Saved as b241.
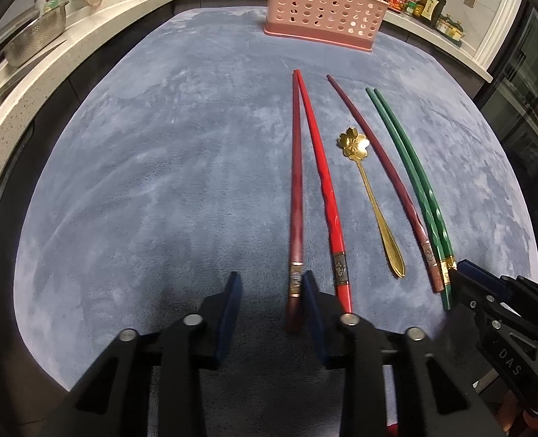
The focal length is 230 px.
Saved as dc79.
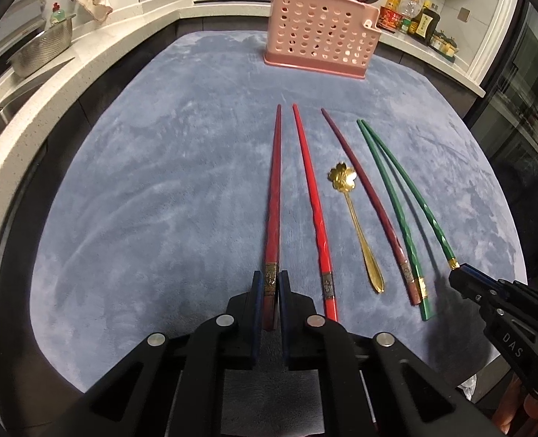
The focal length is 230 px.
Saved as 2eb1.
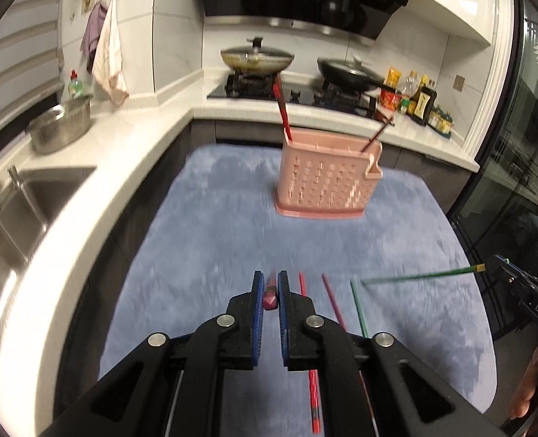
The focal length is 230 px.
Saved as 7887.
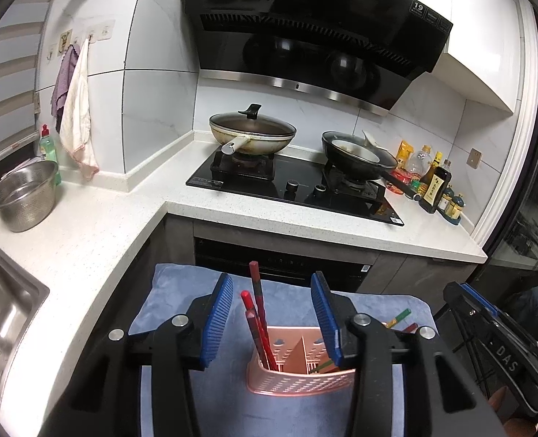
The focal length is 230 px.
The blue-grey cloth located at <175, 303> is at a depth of 39.0 cm.
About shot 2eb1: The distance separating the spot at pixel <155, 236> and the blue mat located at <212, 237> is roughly 10.3 cm.
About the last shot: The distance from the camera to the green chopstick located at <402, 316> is 21.5 cm.
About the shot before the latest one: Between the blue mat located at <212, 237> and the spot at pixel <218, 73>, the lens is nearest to the blue mat located at <212, 237>.
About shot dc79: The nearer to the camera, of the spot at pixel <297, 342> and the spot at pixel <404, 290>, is the spot at pixel <297, 342>.
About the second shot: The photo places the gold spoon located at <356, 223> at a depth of 18.2 cm.
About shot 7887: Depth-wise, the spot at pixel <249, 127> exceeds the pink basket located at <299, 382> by 45.8 cm.
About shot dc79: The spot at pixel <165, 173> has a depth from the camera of 18.6 cm.
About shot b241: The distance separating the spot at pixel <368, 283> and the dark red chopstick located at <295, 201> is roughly 7.0 cm.
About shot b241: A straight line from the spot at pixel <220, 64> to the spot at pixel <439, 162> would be 26.0 cm long.
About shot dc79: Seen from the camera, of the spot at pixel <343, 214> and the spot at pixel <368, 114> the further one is the spot at pixel <368, 114>.
